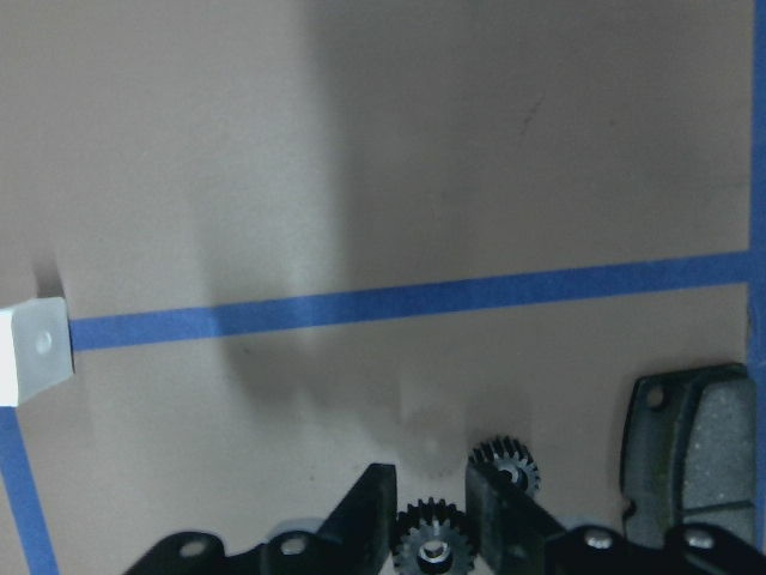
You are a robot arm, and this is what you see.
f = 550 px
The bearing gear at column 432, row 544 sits 2.1 centimeters from the gripper's fingertips.
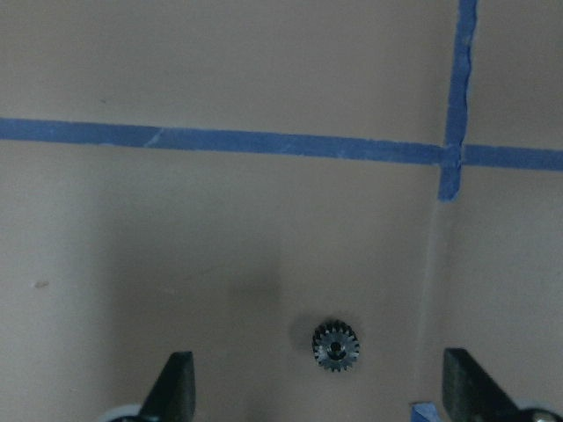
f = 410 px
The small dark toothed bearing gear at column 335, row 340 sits 2.3 centimeters from the gripper's fingertips.
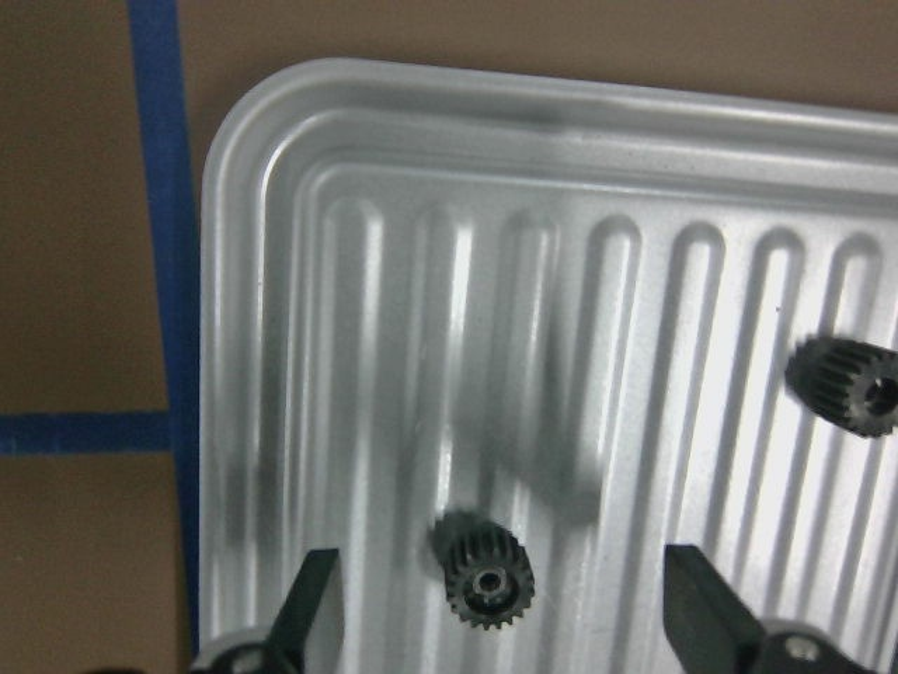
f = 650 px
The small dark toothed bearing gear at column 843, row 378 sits 9.4 centimeters from the gripper's fingertips.
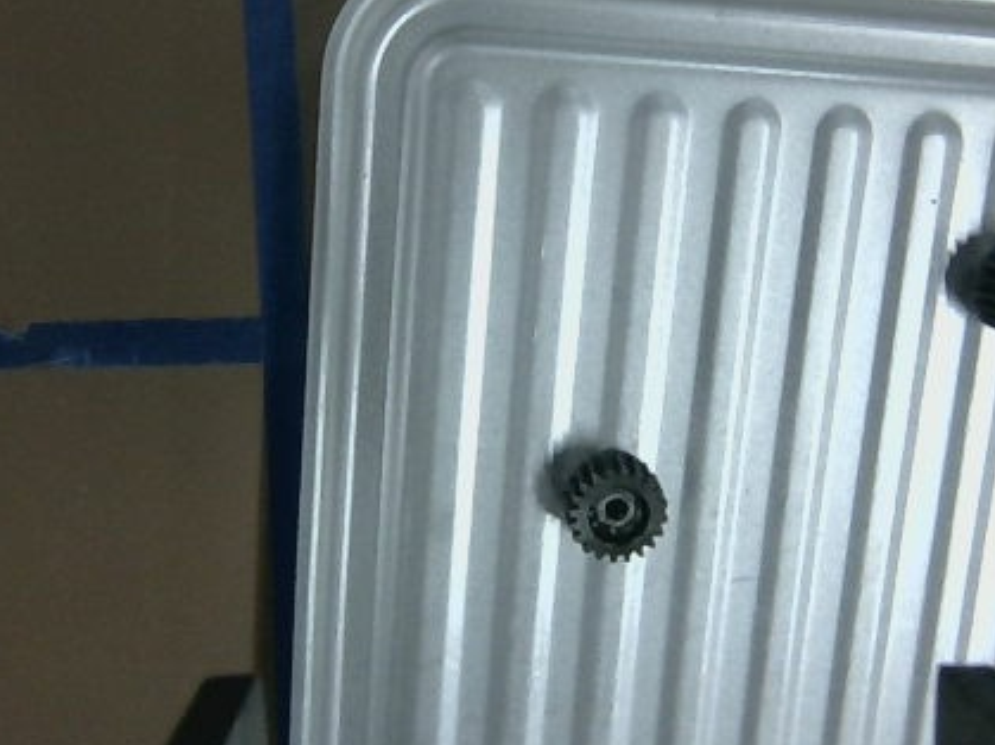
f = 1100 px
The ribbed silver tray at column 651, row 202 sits 10.8 centimeters from the gripper's fingertips.
